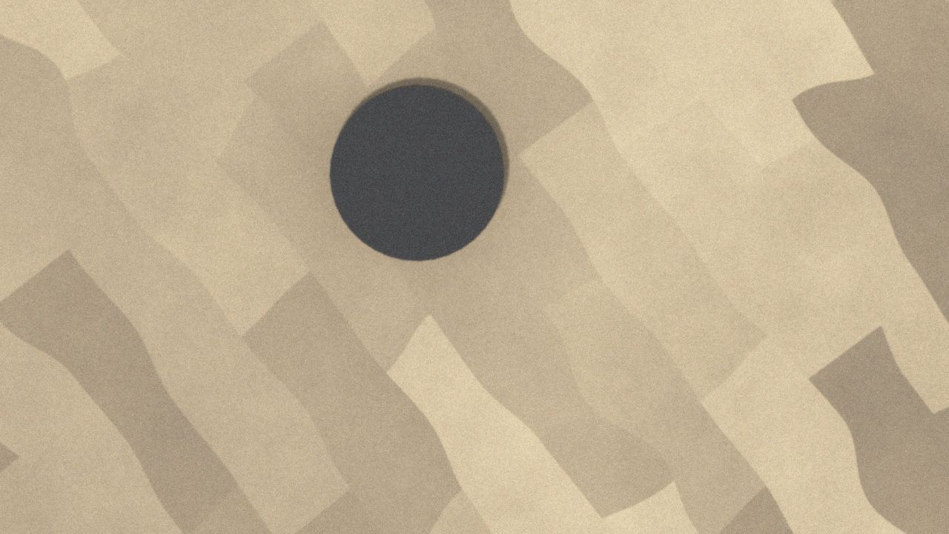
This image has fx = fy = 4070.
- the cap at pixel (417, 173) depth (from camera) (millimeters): 902
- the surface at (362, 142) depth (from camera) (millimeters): 901
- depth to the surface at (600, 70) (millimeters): 918
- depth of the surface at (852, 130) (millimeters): 919
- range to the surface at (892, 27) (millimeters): 917
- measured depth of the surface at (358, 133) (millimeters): 901
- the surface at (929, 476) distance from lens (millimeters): 924
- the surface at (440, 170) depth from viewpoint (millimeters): 901
